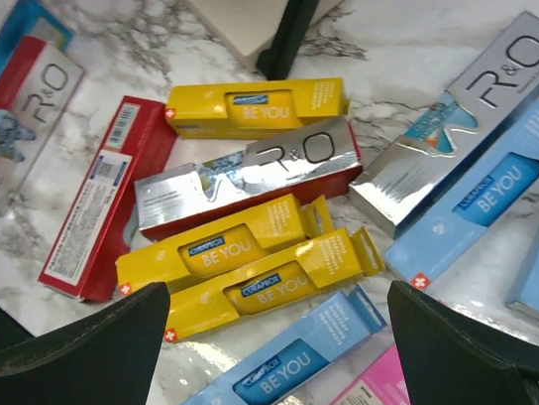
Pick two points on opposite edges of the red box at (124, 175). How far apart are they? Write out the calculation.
Actual size ≈ 18.3 cm
Edge pixels: (71, 295), (158, 102)
Size in pixels = sqrt((158 - 71)^2 + (295 - 102)^2) = 212 px
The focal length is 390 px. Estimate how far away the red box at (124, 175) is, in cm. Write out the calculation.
Depth = focal length * actual size / size in pixels = 390 * 18.3 / 212 = 33.7 cm
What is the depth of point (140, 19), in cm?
44.0
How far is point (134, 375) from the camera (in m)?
0.117
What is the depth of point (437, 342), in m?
0.100
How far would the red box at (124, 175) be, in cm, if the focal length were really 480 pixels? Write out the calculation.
Depth = focal length * actual size / size in pixels = 480 * 18.3 / 212 = 41.4 cm
